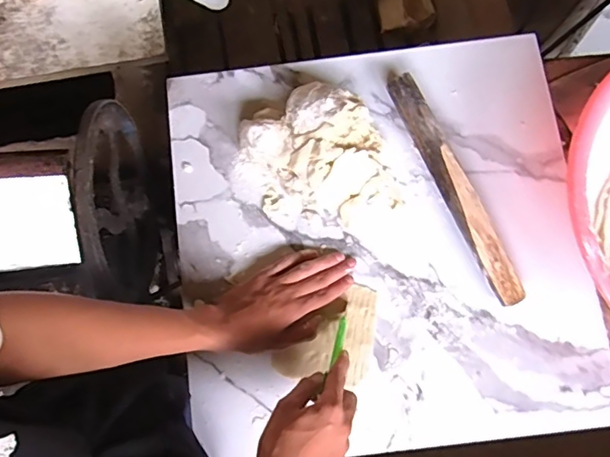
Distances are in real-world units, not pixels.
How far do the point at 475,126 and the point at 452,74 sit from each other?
7.4 centimetres

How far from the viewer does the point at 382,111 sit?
654 millimetres

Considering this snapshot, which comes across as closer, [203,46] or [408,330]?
[408,330]

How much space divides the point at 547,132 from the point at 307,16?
0.637 metres

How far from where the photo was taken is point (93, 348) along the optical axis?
1.382 ft

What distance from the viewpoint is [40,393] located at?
447 millimetres

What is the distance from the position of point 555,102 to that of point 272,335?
0.469m

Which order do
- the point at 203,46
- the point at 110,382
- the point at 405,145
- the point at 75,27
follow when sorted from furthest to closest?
the point at 203,46 > the point at 75,27 > the point at 405,145 > the point at 110,382

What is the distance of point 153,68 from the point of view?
2.934ft

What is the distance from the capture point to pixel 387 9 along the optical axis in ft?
3.465

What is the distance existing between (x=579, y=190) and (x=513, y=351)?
201 mm

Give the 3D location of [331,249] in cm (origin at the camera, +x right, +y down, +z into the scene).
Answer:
(3.3, 2.6, 61.8)

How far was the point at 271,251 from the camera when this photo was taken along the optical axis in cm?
61.5

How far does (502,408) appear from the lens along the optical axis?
584mm

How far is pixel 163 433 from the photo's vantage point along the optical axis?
49.2 centimetres

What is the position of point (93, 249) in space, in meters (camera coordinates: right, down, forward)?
(-0.214, 0.022, 0.509)

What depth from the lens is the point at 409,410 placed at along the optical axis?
1.921 feet

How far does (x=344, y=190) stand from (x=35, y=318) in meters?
0.363

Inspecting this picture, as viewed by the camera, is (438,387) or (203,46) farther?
(203,46)

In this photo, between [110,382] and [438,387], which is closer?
[110,382]

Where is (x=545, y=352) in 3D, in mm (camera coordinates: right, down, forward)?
(280, 145, 596)

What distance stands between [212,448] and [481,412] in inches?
12.20

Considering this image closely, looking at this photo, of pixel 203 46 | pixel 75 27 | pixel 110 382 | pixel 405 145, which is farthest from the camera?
pixel 203 46
